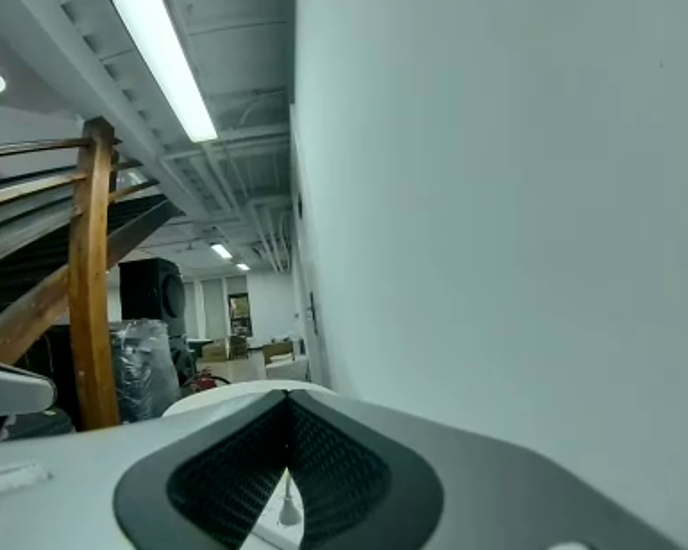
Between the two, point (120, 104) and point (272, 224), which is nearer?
point (120, 104)

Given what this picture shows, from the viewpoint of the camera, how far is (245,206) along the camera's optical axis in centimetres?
273.1

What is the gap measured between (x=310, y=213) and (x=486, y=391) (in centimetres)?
121.9

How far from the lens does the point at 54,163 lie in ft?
5.215

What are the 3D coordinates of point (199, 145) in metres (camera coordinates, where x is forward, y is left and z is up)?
(1.682, 1.042, 0.969)

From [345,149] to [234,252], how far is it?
11.055 feet

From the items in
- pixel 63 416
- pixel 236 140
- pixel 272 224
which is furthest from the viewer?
pixel 272 224

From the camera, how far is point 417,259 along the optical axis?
349 millimetres

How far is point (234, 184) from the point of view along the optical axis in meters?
2.378

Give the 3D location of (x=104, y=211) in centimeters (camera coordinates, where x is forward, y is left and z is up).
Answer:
(110.7, 130.5, 34.9)

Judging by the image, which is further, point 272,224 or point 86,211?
point 272,224

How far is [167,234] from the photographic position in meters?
2.902

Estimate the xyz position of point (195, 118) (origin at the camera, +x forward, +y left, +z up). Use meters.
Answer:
(1.254, 0.820, 0.907)

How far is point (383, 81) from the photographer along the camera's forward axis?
13.03 inches

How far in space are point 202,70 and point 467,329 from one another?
185.8cm

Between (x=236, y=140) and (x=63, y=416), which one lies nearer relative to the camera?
(x=63, y=416)

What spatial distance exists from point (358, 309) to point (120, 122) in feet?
5.815

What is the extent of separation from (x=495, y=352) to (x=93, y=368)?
154.5 centimetres

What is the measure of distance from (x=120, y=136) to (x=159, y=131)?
39.9 cm

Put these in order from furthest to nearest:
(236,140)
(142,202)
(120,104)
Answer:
(142,202)
(236,140)
(120,104)

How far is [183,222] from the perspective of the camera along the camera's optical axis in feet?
9.183

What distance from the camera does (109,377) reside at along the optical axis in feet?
3.362

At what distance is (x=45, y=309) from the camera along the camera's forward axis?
0.773m
